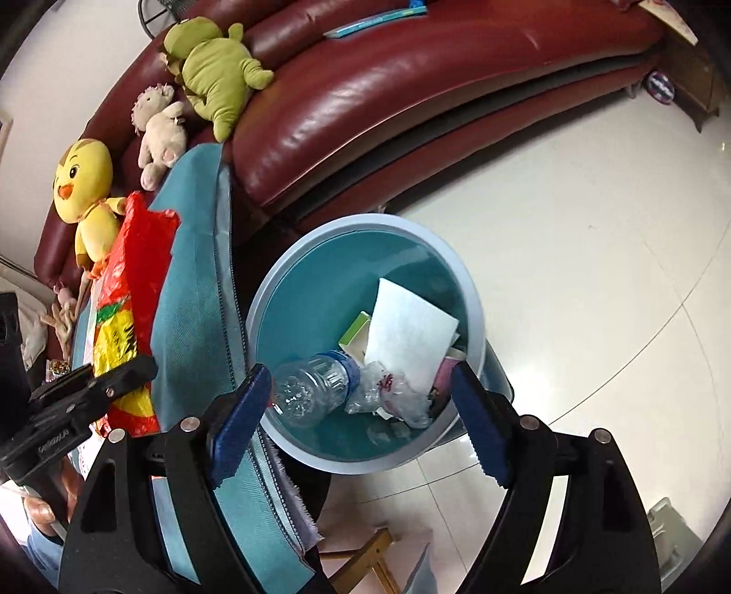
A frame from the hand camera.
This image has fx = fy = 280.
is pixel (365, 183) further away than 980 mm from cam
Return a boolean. false
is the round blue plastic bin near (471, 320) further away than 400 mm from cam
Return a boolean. false
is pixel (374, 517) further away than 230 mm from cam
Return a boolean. true
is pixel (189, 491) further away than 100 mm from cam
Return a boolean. false
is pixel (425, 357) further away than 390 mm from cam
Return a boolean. false
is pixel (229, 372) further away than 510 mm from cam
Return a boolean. false
